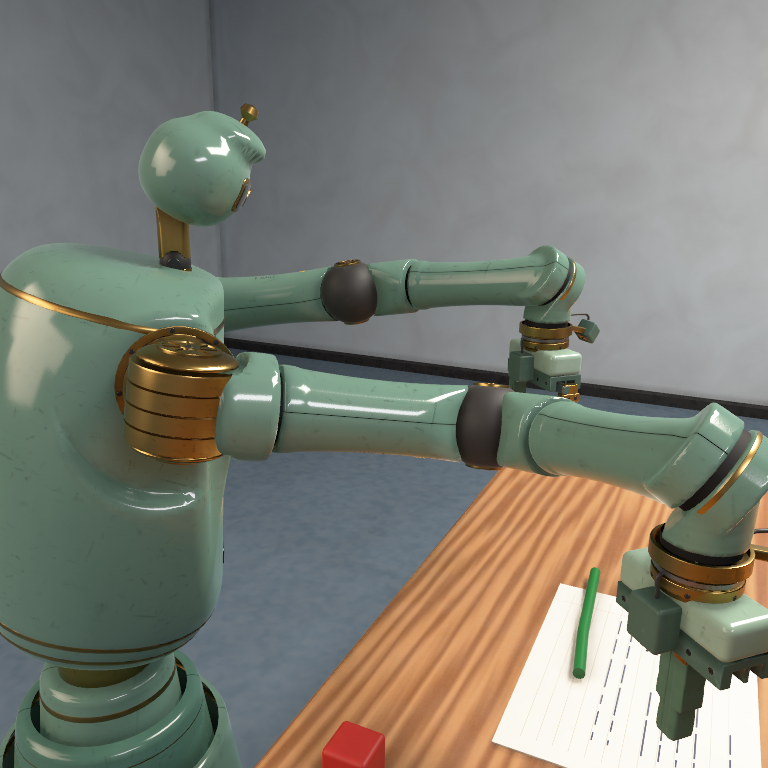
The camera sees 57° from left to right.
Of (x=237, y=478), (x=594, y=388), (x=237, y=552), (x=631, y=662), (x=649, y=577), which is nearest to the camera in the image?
(x=649, y=577)

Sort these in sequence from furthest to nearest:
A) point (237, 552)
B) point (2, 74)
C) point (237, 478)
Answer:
point (2, 74)
point (237, 478)
point (237, 552)

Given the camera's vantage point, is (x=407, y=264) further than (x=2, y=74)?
No

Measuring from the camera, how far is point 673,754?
689 millimetres

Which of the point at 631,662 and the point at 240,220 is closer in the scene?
the point at 631,662

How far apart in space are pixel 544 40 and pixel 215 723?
4158 mm

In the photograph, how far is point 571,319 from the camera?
4.528 m

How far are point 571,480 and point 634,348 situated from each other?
332.8cm

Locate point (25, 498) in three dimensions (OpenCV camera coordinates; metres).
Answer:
(-0.362, 0.116, 0.721)

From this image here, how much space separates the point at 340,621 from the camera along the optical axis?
216.9 centimetres

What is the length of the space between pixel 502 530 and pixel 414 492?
195.5cm

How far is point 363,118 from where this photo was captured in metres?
4.794

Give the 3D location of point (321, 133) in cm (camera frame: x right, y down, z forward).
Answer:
(-43.4, -173.8, 495.2)

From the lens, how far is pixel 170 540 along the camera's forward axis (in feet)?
2.507

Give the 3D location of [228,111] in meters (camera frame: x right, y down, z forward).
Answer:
(-1.139, -1.996, 5.226)

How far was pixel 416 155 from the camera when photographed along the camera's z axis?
470.0 centimetres

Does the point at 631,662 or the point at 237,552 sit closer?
the point at 631,662

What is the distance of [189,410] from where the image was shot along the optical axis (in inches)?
24.83

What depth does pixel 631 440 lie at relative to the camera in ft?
1.762

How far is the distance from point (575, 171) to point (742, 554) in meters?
4.157

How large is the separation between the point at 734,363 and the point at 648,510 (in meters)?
3.398

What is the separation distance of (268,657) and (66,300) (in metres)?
1.550

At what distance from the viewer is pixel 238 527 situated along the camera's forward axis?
274.3 centimetres
